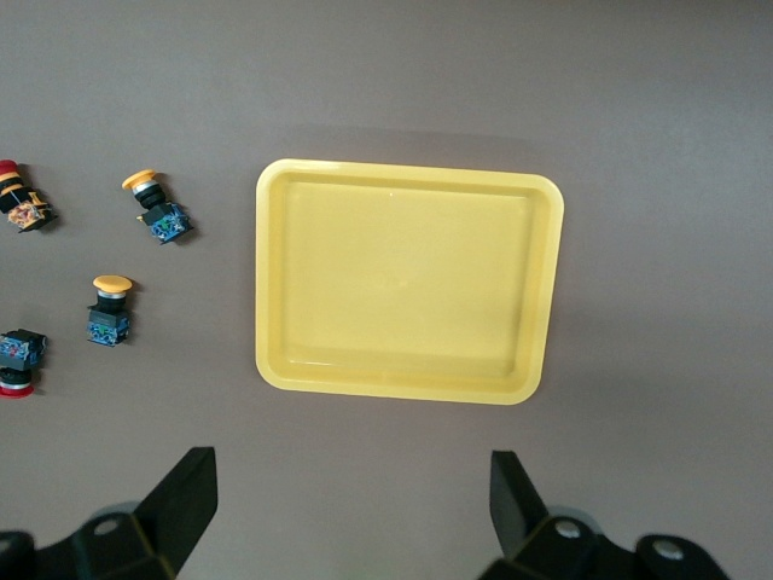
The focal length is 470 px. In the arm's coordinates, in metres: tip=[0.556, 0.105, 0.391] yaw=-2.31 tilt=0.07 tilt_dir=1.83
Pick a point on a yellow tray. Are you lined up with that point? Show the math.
Yellow tray: at (406, 277)
Spot straight below the gripper: (390, 284)
Gap right in the image ~ 0.019 m
Gap up in the image ~ 0.008 m
Image right, in the arm's axes = (cos(yaw), sin(yaw)) = (cos(-2.31), sin(-2.31)) = (-0.674, -0.739)
Image up, in the arm's axes = (-sin(yaw), cos(yaw)) = (0.739, -0.674)
Move = gap right * image right + gap up * image up = 0.019 * (-0.674, -0.739) + 0.008 * (0.739, -0.674) = (-0.007, -0.019) m
Target = tip + move = (0.556, 0.105) + (-0.007, -0.019) = (0.549, 0.086) m
Length of the move = sqrt((-0.007)**2 + (-0.019)**2) = 0.02025 m
Lined up (within 0.02 m)? 0.02025 >= 0.02, so no
